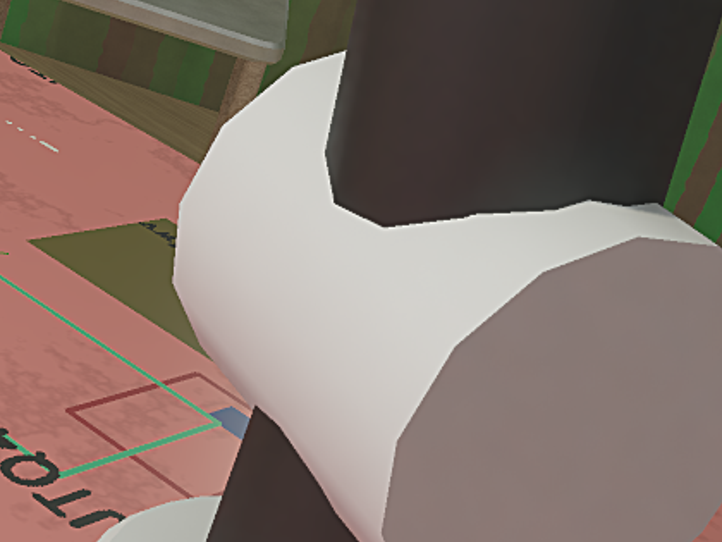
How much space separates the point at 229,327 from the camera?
1.227 ft

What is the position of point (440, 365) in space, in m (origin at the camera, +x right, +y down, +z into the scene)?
(0.015, 0.017, 0.310)

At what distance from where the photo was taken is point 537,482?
1.109 feet

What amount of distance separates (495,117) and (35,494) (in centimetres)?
22.5

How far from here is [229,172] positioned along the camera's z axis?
0.38 m

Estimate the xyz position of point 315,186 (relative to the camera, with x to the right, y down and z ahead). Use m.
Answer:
(-0.010, -0.018, 0.356)

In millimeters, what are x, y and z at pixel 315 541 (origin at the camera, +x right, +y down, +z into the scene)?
(-10, 59, 363)

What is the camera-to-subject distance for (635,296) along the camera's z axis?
32.6cm

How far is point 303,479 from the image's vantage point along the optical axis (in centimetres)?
36.3

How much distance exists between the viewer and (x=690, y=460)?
35.8cm

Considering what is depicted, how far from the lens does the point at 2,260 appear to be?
62.7cm

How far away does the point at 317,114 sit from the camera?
0.37 m

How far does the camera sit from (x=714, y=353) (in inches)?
13.61
